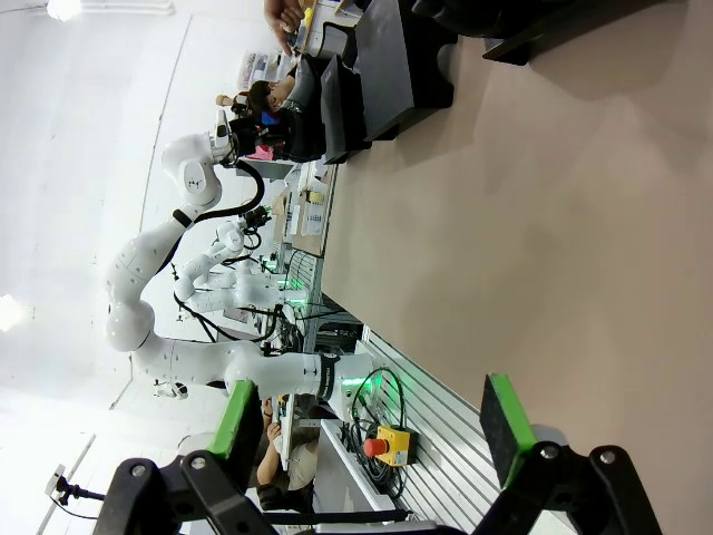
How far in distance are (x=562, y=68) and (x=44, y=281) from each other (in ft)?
18.168

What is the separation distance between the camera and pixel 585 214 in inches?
11.92

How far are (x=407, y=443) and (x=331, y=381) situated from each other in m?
0.308

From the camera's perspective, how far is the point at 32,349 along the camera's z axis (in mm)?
3928

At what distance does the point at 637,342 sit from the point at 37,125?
19.834 ft

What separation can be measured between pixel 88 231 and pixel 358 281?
4750 mm

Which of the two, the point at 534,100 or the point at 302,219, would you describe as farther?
the point at 302,219

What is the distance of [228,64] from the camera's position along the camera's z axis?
4823mm

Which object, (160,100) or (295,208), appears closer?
(295,208)

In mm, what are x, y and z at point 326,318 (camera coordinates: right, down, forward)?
(-158, 221, 2084)

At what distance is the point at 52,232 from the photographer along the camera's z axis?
4.021 meters

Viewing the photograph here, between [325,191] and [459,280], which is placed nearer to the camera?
[459,280]

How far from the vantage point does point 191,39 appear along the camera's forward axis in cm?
461.8

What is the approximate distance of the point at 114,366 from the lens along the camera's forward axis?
4351mm

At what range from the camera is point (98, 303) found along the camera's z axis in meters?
4.285

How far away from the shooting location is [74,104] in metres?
4.032

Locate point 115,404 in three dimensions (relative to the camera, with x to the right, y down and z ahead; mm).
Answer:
(-2999, 1590, 4198)

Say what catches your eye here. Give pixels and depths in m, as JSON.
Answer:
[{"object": "counter", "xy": [580, 235], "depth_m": 0.307}]
